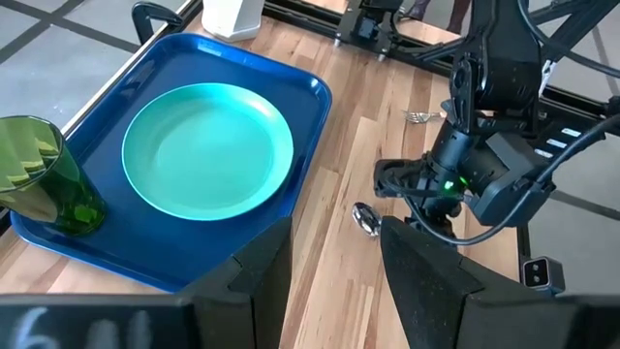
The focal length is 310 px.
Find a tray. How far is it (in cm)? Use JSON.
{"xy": [151, 246], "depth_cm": 43.1}
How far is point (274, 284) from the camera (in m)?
0.07
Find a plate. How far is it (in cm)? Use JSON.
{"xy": [207, 142], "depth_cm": 52.3}
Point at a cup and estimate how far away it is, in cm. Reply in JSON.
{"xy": [48, 192], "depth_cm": 32.1}
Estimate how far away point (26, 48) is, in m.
1.69
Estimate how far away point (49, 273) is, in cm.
39.6
